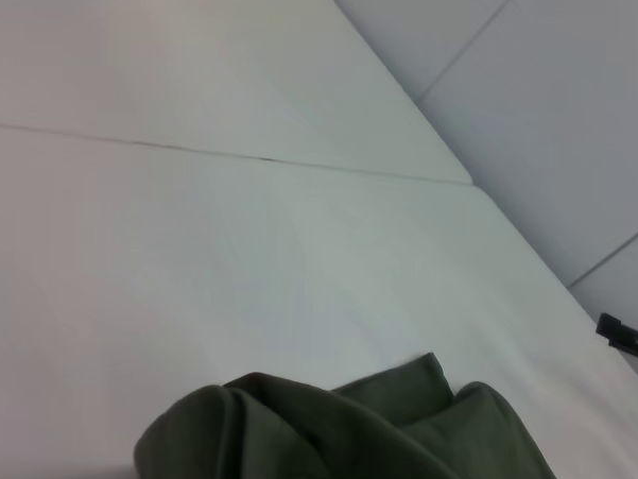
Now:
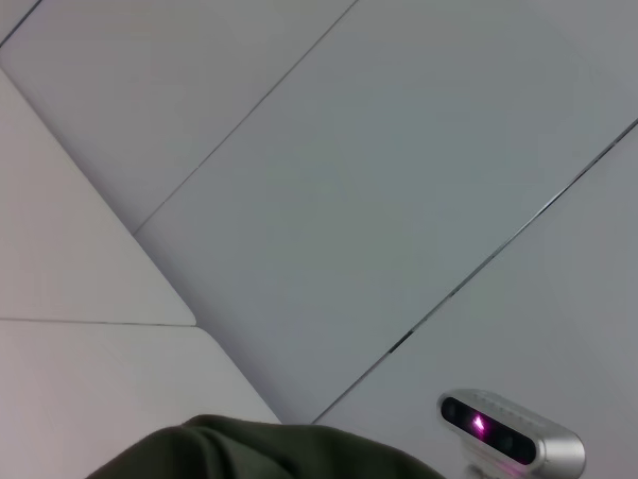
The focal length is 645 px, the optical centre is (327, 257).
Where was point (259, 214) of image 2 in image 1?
[536, 75]
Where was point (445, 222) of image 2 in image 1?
out of view
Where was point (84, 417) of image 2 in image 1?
[399, 244]
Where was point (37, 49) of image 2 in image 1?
out of view
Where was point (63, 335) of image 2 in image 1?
[376, 182]
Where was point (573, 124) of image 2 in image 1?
out of view
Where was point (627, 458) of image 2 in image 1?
out of view
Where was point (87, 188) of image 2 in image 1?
[376, 62]
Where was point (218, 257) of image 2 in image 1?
[493, 121]
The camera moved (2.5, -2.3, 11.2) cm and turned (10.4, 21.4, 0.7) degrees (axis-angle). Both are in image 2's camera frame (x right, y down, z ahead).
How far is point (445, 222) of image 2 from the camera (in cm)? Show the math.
Same point in image 1: out of view, so can't triangulate
Depth ≈ 86.1 cm
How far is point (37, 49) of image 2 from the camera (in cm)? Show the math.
Same point in image 1: out of view, so can't triangulate
Depth ≈ 104.7 cm
